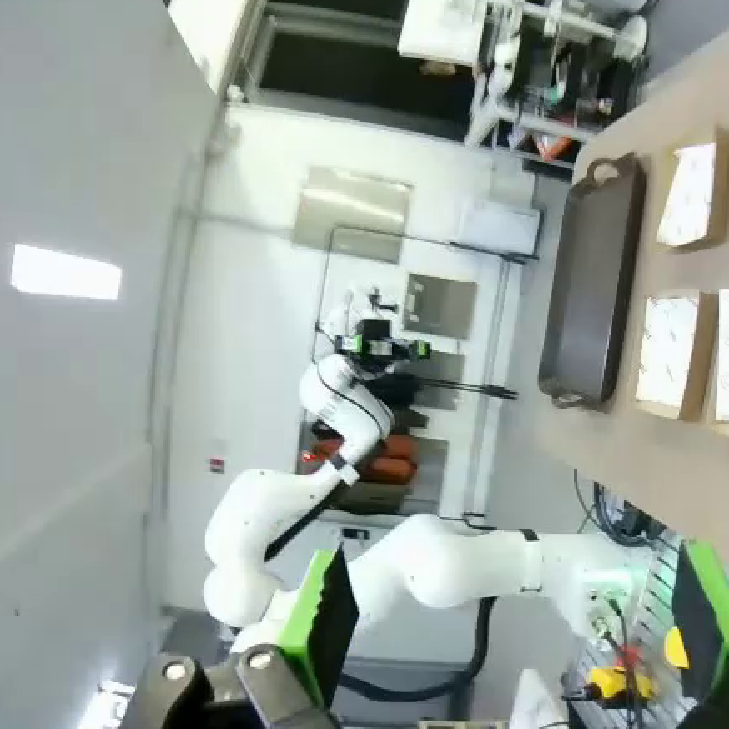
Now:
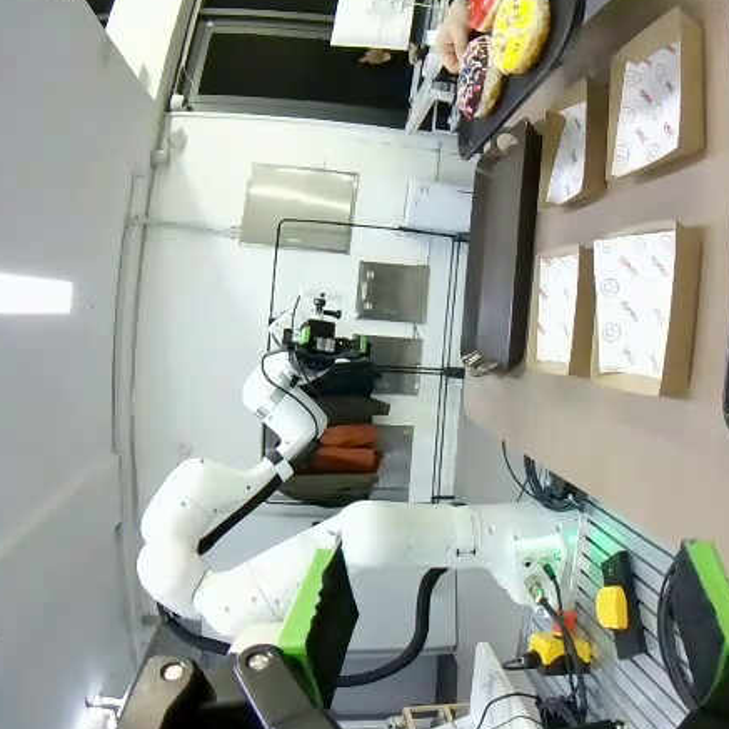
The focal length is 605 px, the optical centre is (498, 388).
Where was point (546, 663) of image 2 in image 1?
[606, 696]
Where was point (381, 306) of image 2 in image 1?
[426, 319]
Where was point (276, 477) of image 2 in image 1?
[340, 485]
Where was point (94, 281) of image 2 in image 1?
[141, 269]
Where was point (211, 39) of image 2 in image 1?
[274, 35]
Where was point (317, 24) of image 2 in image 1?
[383, 30]
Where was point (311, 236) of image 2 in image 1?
[361, 243]
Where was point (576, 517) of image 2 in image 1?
[646, 554]
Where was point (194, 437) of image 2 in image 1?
[232, 434]
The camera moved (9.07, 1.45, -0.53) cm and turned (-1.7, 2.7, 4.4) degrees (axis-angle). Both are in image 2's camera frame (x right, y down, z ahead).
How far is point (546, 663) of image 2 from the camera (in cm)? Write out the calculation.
In image 1: (606, 696)
Lens distortion: too large to triangulate
Depth ≈ 88.7 cm
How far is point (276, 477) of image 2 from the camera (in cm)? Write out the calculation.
In image 1: (340, 485)
Lens distortion: too large to triangulate
Depth ≈ 105.6 cm
